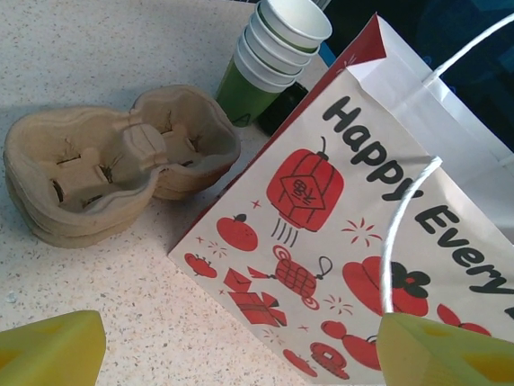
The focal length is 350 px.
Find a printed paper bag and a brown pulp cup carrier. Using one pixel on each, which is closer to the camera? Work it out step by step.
Printed paper bag: pixel (286, 248), depth: about 26.0 cm
Brown pulp cup carrier: pixel (86, 167), depth: about 31.6 cm
Comparison: 26.0 < 31.6
Closer: printed paper bag
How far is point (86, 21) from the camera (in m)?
0.478
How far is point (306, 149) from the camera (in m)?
0.200
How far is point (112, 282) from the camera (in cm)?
33.2
